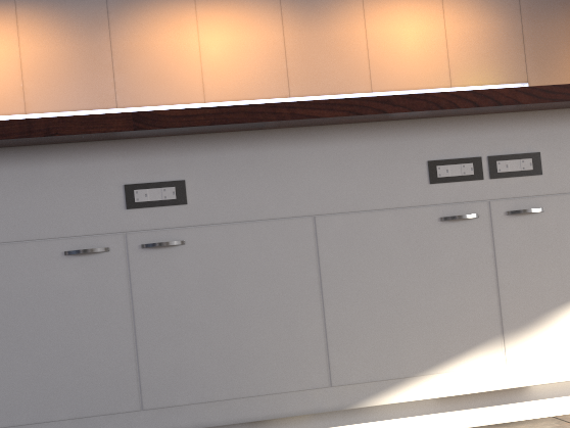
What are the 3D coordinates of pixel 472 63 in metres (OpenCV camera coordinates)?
(1.13, -0.90, 5.41)

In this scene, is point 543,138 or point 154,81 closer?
point 543,138

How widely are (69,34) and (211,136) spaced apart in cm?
293

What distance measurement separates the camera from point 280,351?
2.51m

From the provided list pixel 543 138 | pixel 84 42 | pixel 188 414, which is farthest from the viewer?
pixel 84 42

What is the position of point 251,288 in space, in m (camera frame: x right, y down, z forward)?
(-0.09, 0.21, 2.51)

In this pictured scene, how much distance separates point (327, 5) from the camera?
5350mm

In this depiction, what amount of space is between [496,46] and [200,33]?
69.4 inches

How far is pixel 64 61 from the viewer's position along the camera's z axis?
204 inches

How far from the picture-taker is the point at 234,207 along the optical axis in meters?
2.53

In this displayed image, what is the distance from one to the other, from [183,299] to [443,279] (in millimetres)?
738

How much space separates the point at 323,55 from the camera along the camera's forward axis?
17.5ft

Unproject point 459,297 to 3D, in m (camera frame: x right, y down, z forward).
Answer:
(0.50, 0.24, 2.57)

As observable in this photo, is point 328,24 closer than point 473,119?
No

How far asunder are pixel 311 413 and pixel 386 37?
131 inches

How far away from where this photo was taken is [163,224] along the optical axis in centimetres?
251

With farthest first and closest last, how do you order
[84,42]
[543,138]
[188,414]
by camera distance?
[84,42]
[543,138]
[188,414]

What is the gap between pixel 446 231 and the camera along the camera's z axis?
8.47 ft

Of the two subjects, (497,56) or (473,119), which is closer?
(473,119)

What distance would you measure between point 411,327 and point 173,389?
0.68 meters

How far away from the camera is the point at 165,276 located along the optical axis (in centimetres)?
249

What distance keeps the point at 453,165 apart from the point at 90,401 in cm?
120

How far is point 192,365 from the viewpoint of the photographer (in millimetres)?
2480
